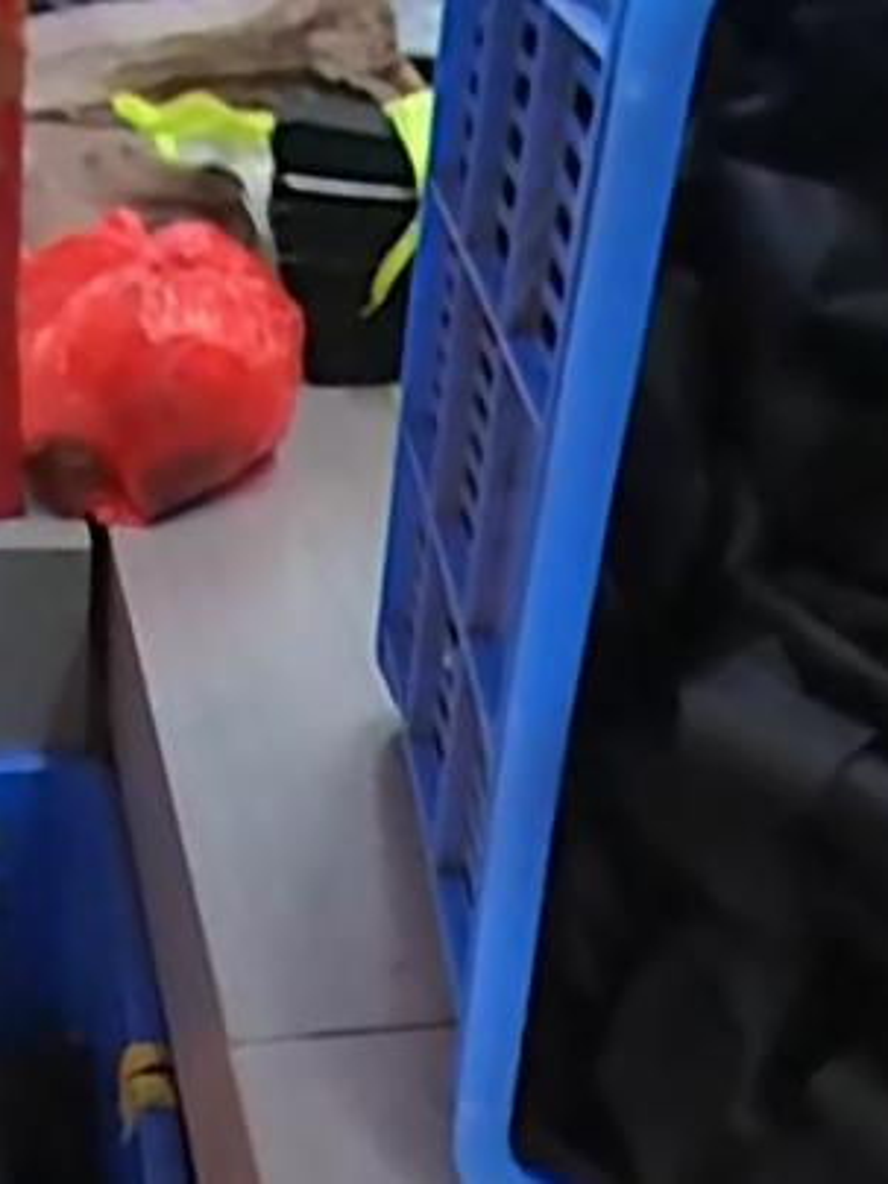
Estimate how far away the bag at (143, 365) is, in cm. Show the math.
Edges: (127, 208), (127, 525)
Physical size ≈ 18.7 cm
Size in pixels = 525 - 208 = 317 px
Focal length ≈ 1750 px
Distance from the camera = focal length · physical size / size in pixels = 1750 · 18.7 / 317 = 103.2 cm
